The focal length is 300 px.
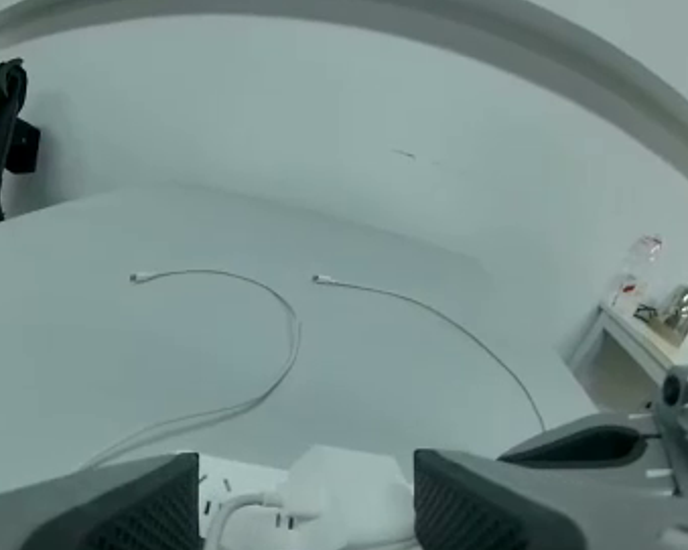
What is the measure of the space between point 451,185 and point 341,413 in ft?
2.854

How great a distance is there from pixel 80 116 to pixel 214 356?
1486 millimetres

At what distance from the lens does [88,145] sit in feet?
3.410

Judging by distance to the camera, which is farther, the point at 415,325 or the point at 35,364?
the point at 415,325

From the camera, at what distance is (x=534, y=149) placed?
0.856m

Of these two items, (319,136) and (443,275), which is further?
(319,136)

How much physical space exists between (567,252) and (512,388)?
84.1 cm

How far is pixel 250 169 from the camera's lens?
100.7 centimetres

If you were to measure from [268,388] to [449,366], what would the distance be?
0.221m

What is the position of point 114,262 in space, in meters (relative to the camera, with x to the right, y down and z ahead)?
(-0.311, -0.024, 0.353)

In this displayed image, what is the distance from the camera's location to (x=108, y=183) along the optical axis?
1.093 m

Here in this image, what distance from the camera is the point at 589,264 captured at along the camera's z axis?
0.934 m

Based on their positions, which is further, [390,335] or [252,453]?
[390,335]

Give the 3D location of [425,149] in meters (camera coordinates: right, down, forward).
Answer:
(0.251, -0.388, 0.915)

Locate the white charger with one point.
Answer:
[352, 490]

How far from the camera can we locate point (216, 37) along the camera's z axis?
862 millimetres

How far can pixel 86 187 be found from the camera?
1.112 m

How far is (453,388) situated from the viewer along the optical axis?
0.313 metres
